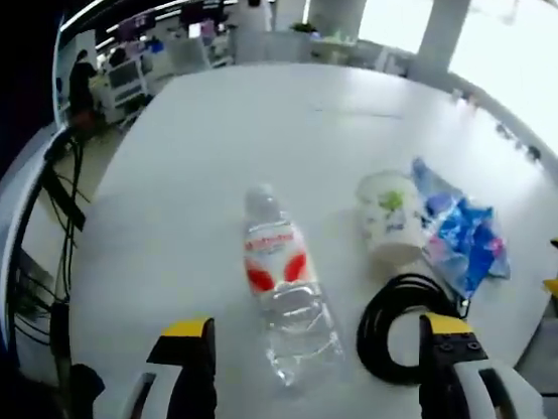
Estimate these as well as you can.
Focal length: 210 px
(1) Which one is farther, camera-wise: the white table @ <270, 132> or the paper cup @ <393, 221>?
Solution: white table
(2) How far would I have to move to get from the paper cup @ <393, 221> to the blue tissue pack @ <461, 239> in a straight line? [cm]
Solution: 10.2
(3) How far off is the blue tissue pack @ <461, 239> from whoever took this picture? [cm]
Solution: 17.0
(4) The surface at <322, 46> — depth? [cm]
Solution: 252.9
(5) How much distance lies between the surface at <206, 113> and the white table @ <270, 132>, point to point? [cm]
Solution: 18.3
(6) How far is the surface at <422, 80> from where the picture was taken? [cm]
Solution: 190.1
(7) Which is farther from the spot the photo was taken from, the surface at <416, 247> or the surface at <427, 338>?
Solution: surface at <416, 247>
